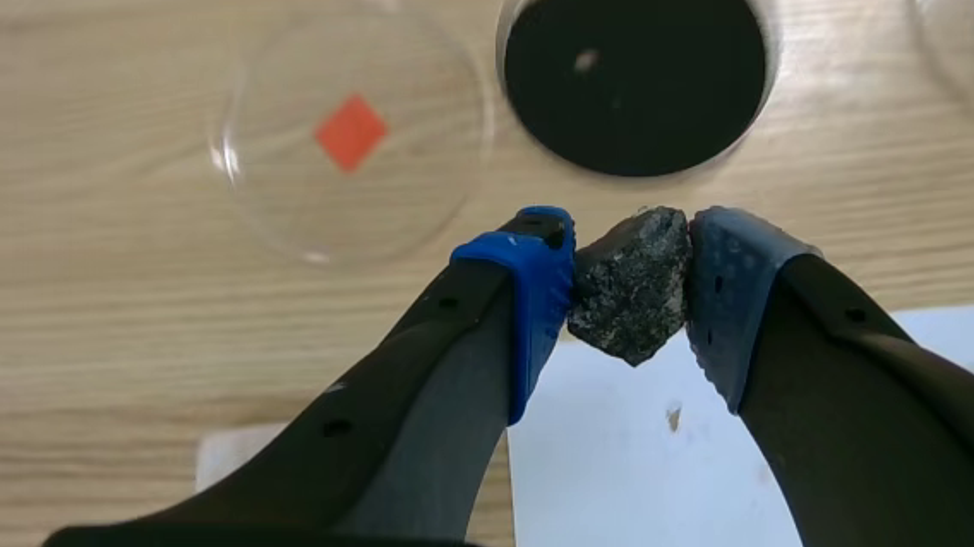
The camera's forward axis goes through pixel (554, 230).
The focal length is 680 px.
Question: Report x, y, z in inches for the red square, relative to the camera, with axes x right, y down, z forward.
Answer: (-2.6, -1.3, 8.5)

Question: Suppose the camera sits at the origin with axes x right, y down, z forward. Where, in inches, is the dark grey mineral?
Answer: (0.6, 0.4, 5.4)

